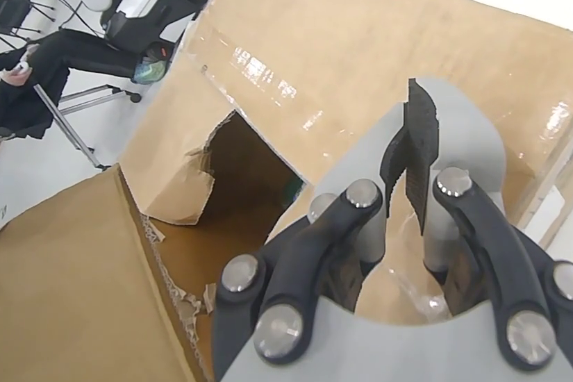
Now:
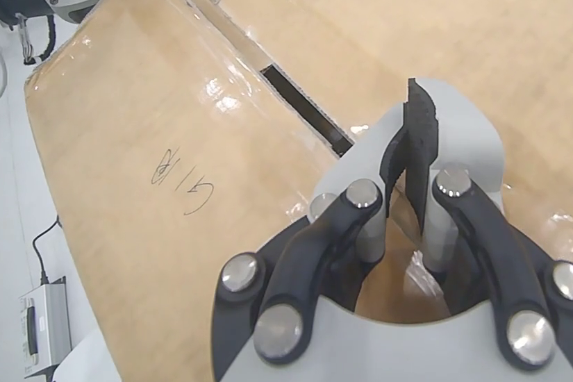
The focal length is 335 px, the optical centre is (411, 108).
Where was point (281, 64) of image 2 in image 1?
[244, 110]
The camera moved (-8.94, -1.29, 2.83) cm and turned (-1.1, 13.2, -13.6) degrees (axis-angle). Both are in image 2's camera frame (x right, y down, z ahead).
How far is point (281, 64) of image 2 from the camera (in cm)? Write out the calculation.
Same point in image 1: (244, 110)
Lens distortion: small
Without the rotation = (244, 110) rotated by (1.1, -13.2, 13.6) degrees = (139, 48)
Shift in x = 139 - 281 = -142 px
Pixels from centre = 139 - 411 = -272 px
Depth = (focal length * move right - pixels from centre * move ahead) / shift = (335 * (-8.94) - (-272) * 2.83) / (-142) = (-2994.9 - (-769.76)) / (-142) = -2225.14 / (-142) = 15.7 cm
